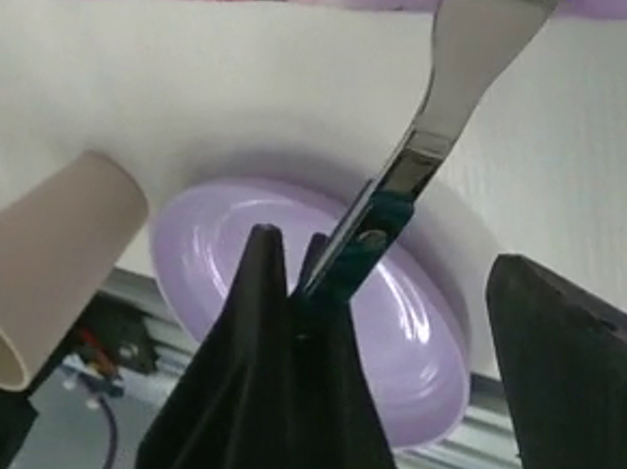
Of the surface at (50, 263) and the surface at (520, 242), the more distant from the viewpoint is the surface at (50, 263).
Comparing the surface at (511, 229) with the surface at (520, 351), the nearer to the camera is the surface at (520, 351).
Looking at the surface at (65, 229) and the surface at (285, 304), what sits nearer the lens is the surface at (285, 304).
